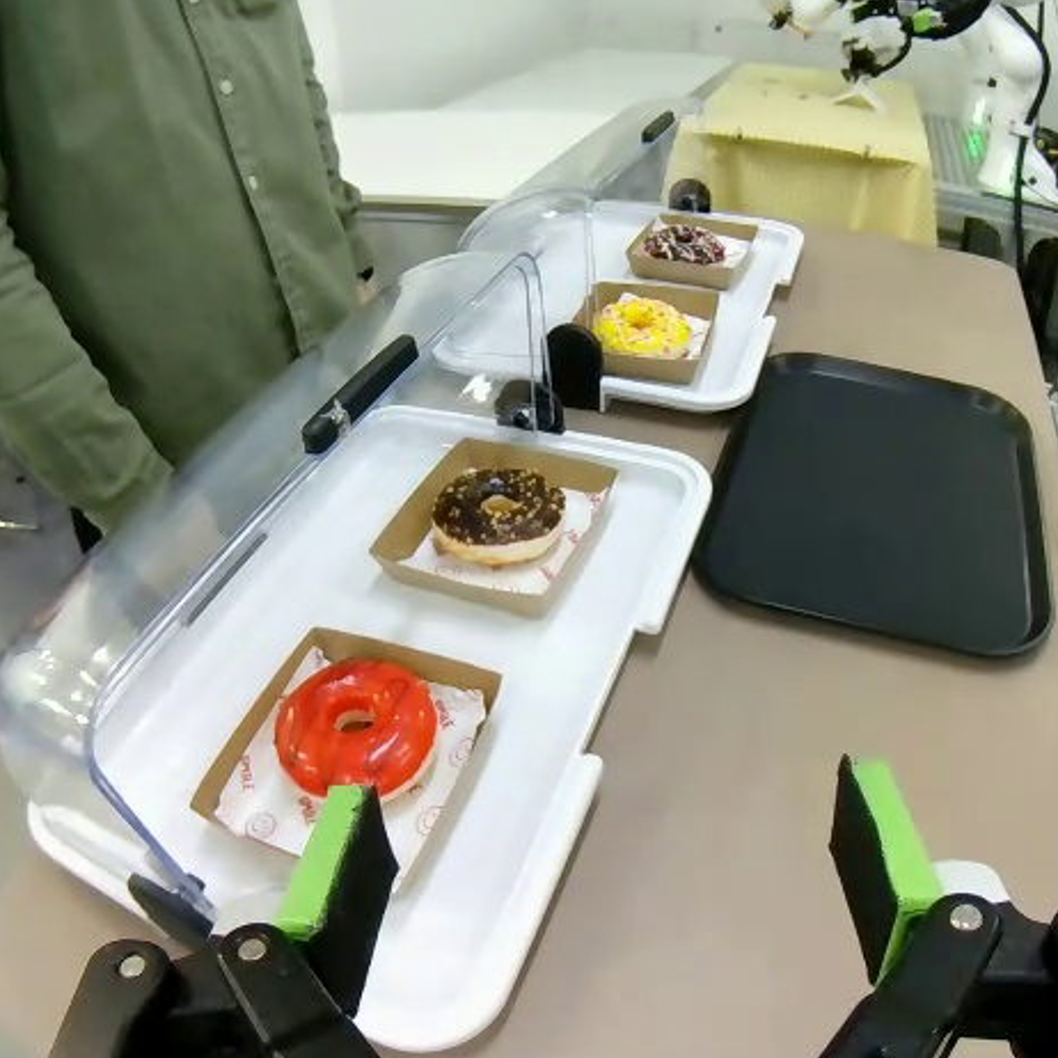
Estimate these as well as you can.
Q: If a waterline drawn on the image rose steadily from its bottom edge, which of the chocolate donut located at <498, 516> or the red donut located at <356, 724> would it reach first?
A: the red donut
Q: With pixel x growing to the right, is the x of the red donut located at <356, 724> minus the x of the shallow brown cardboard square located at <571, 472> negative or positive?
A: negative
Q: With only the camera's flash as light, would the yellow donut located at <646, 328> receive more flash light than the red donut located at <356, 724>?
A: no
Q: If the shallow brown cardboard square should be pushed away from the red donut located at <356, 724>, do the fingers go on its right or left side in the camera image?
A: left
Q: Would the right arm have the shorter reach to the black tray located at <875, 507>, if arms stood at the photo's left and right edges?
A: yes
